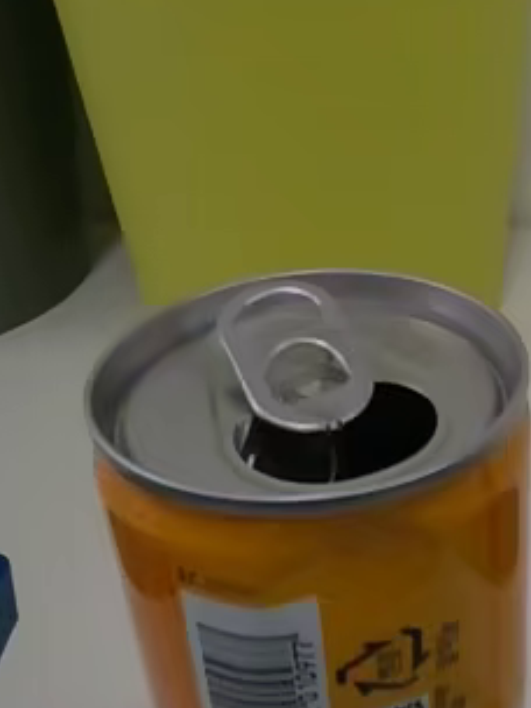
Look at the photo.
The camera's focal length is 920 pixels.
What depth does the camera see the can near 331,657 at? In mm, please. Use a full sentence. Along the camera's viewing axis, the can near 331,657 is 95 millimetres out.
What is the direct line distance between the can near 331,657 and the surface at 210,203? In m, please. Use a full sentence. As the crow flies, the can near 331,657 to the surface at 210,203 is 0.239 metres.
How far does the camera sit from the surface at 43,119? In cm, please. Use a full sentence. Along the camera's viewing axis, the surface at 43,119 is 42.4 centimetres out.
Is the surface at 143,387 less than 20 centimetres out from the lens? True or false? True.
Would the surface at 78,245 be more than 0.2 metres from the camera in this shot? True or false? True.
